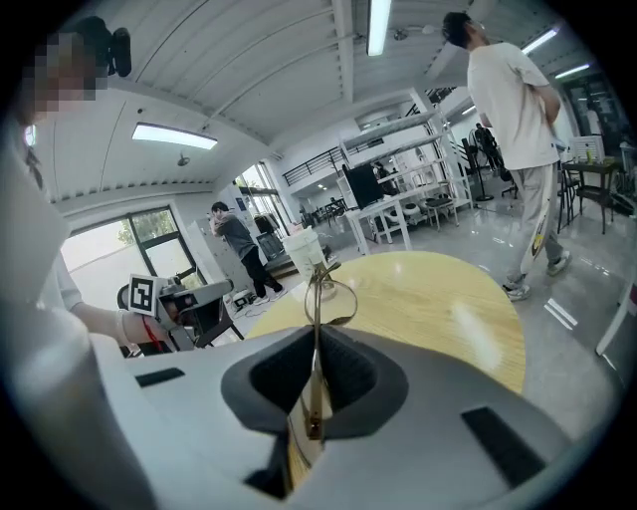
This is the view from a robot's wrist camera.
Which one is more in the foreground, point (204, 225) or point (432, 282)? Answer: point (432, 282)
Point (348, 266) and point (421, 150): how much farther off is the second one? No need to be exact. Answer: 3.4 meters
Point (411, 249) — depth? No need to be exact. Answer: 1.6 meters
